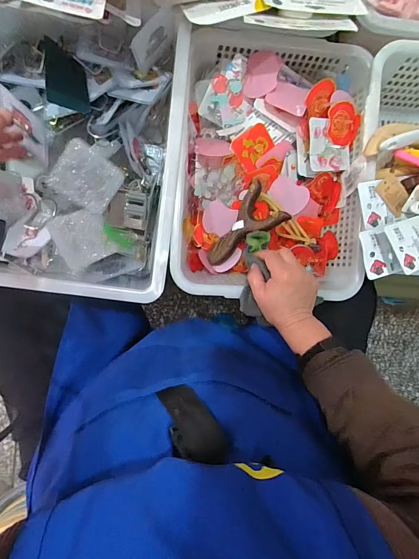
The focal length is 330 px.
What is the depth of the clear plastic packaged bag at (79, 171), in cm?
47.0
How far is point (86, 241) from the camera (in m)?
0.464
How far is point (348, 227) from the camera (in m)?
0.474
